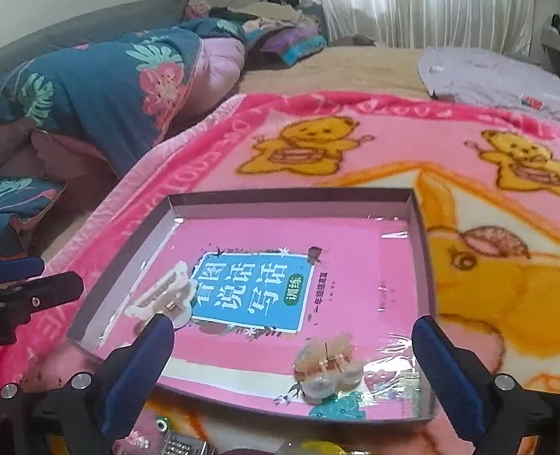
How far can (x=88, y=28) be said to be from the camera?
1041 millimetres

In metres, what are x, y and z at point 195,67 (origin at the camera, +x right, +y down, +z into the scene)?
(-0.184, -0.343, 0.555)

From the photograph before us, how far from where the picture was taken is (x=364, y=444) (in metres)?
0.150

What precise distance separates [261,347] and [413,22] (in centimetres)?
263.5

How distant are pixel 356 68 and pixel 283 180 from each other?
76.0 centimetres

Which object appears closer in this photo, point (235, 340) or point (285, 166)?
point (235, 340)

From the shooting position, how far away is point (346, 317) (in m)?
0.227

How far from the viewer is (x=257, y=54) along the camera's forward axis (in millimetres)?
1097

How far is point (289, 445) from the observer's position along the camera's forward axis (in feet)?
0.491

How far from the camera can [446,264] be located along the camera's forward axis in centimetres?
25.0

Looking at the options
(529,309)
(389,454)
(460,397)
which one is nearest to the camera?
(460,397)

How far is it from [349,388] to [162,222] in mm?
294

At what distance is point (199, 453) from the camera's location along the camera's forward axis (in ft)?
0.472

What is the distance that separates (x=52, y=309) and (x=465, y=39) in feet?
9.518

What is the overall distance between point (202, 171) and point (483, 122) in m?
0.526

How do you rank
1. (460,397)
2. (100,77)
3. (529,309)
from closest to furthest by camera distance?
(460,397), (529,309), (100,77)

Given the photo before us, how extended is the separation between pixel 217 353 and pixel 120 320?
4.91 inches

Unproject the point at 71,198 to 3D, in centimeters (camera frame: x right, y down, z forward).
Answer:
(-44.3, -6.5, 51.9)

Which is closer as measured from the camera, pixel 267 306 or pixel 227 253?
pixel 267 306

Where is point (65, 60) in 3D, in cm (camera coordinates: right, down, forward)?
(-39.2, -30.4, 37.0)

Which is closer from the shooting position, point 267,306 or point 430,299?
point 430,299

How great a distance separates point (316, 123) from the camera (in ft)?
1.762

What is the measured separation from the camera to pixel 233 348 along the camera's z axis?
0.735 ft
